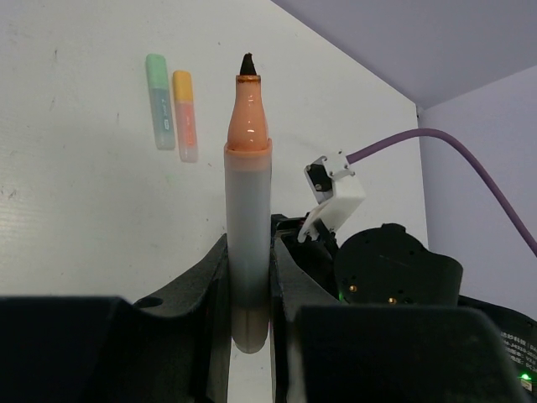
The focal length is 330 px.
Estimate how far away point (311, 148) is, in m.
0.584
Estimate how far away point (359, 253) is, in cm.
20.1
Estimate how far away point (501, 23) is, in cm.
62.7
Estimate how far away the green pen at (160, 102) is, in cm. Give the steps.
True size: about 11.7 cm
Edge pixels: (155, 55), (166, 148)
Size in pixels = sqrt((166 - 155)^2 + (148 - 55)^2) = 94 px
Depth = focal length * true size / size in pixels = 330 * 11.7 / 94 = 41.1 cm
